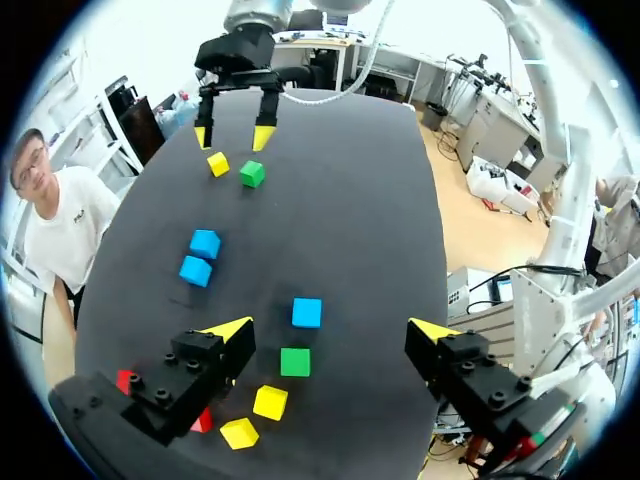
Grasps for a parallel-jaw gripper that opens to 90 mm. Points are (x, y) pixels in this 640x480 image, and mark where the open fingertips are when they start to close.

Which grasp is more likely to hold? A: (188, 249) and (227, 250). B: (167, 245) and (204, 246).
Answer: A

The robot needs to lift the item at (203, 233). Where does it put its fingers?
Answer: [[186, 246], [232, 247]]

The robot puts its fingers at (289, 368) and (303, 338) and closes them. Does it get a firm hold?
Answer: No

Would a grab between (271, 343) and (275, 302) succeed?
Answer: No

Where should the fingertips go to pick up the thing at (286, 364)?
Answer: [[274, 359], [318, 362]]

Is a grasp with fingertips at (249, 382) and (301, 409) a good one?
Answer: Yes

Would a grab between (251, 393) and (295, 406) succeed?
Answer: Yes

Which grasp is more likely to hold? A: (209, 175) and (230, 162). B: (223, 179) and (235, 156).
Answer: A

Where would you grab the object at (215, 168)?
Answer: [[207, 174], [231, 161]]

